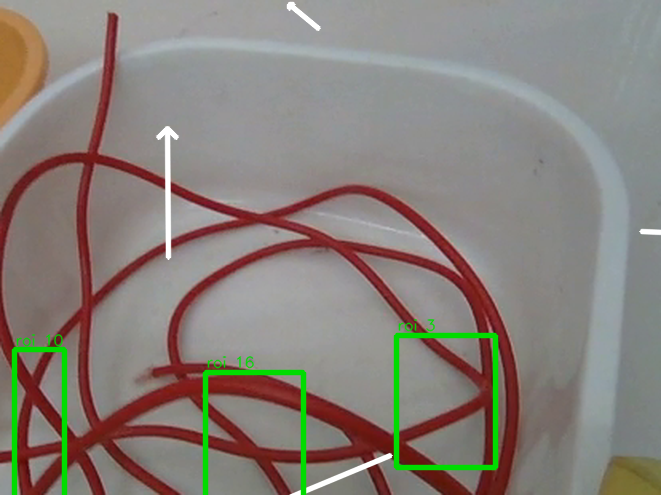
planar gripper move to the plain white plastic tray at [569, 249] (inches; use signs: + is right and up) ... 2.8, 0.2
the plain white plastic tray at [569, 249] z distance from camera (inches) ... 6.1
